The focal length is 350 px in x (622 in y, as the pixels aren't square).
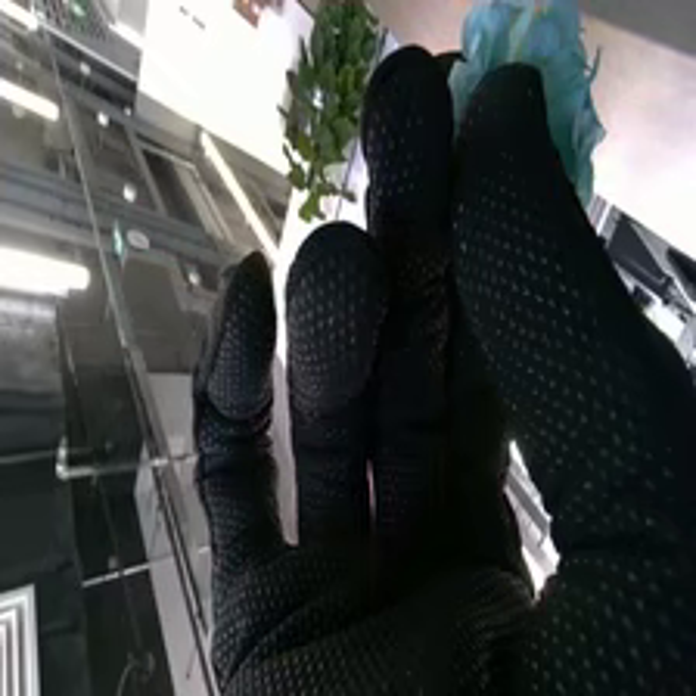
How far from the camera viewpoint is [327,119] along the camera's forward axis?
264.6 centimetres

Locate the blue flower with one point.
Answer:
[535,35]

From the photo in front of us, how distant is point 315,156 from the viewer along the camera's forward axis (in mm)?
2926
